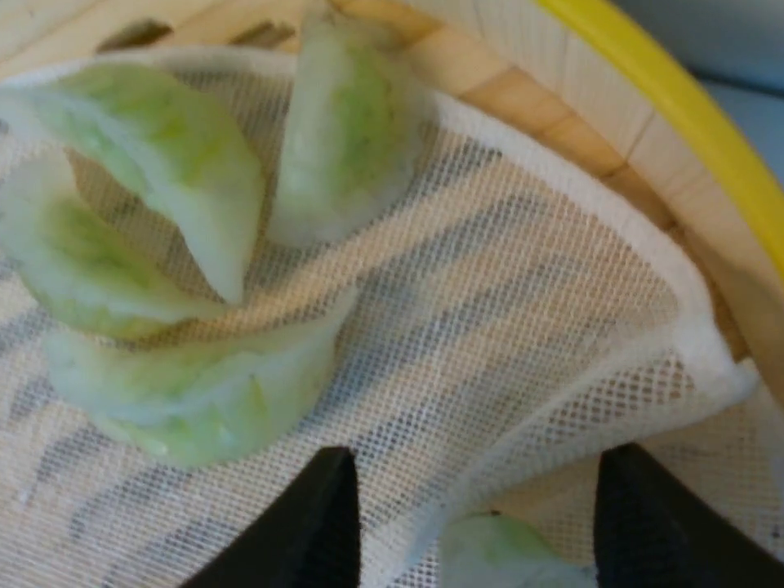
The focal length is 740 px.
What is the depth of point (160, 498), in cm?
15.1
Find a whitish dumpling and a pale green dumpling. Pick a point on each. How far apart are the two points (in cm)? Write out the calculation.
Whitish dumpling: at (352, 148), depth ≈ 13.7 cm
Pale green dumpling: at (156, 129), depth ≈ 12.7 cm
Difference across the image ≈ 3.2 cm
Depth difference = 13.7 - 12.7 = 1.0 cm
Total distance = √(difference across the image² + depth difference²) = √(3.2² + 1.0²) = 3.4 cm
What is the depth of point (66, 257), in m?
0.136
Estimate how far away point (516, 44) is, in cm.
13.0
